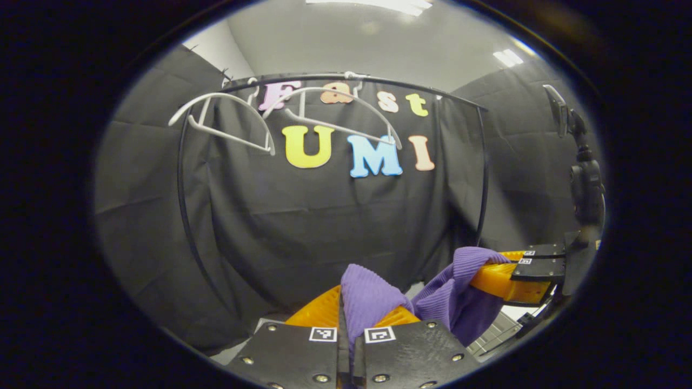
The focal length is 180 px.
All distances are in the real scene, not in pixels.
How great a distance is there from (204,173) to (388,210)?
117.8 centimetres

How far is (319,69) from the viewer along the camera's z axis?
3.083 feet

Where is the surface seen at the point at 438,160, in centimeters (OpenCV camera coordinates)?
(63.9, -27.9, 105.3)

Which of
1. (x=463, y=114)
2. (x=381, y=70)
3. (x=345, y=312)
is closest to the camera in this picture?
(x=345, y=312)

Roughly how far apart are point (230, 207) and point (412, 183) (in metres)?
1.12

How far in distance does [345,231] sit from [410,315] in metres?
0.92

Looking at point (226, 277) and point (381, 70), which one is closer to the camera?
point (226, 277)

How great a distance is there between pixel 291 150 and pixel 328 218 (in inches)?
19.47

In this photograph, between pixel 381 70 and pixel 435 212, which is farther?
pixel 381 70

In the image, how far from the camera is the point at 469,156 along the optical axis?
102.4 centimetres

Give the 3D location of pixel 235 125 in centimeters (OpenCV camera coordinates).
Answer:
(-70.4, -51.9, 85.7)

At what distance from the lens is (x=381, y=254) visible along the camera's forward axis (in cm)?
103.9

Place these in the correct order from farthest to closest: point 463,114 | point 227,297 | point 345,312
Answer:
point 463,114 → point 227,297 → point 345,312

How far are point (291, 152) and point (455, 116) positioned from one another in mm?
1292

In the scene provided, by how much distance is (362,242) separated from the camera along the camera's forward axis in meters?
1.00

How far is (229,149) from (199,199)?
1.264 feet

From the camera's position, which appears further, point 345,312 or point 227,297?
point 227,297

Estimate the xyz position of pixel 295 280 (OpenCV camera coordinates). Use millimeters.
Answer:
(-320, 609, 946)

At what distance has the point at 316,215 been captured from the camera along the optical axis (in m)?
0.95

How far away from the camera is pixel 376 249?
102.4cm

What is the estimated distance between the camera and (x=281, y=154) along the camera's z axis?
91.0 cm

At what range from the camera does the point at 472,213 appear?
0.98 meters

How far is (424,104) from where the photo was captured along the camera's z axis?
1032 millimetres
